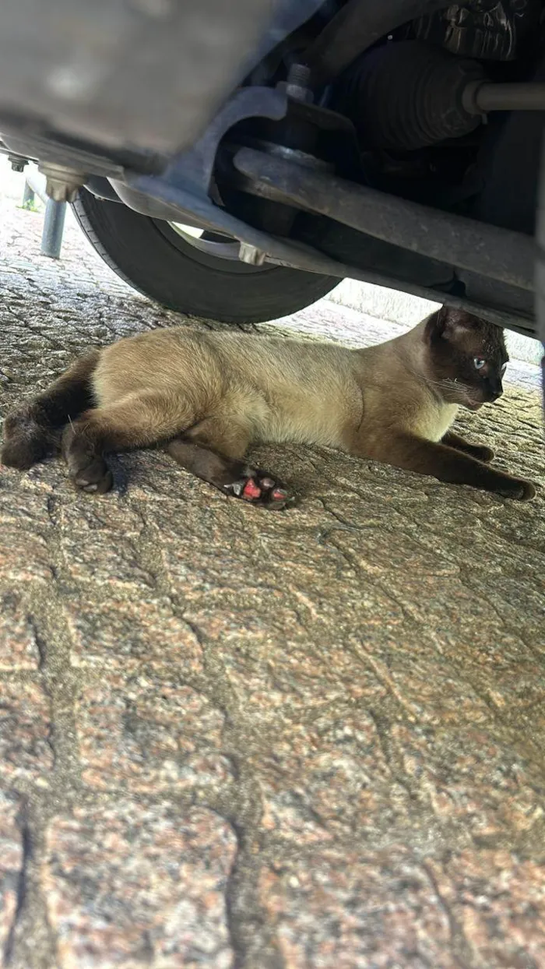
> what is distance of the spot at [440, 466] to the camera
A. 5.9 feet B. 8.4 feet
A. 5.9 feet
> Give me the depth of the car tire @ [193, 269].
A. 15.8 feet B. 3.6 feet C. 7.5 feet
C. 7.5 feet
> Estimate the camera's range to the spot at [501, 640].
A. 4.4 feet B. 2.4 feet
A. 4.4 feet
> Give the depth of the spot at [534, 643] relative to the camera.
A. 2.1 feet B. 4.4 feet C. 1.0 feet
B. 4.4 feet
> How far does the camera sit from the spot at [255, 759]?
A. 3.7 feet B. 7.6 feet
A. 3.7 feet
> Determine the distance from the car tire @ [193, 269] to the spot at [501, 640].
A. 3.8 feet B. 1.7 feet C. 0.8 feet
A. 3.8 feet
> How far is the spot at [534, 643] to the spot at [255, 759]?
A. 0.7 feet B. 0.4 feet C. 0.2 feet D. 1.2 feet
D. 1.2 feet
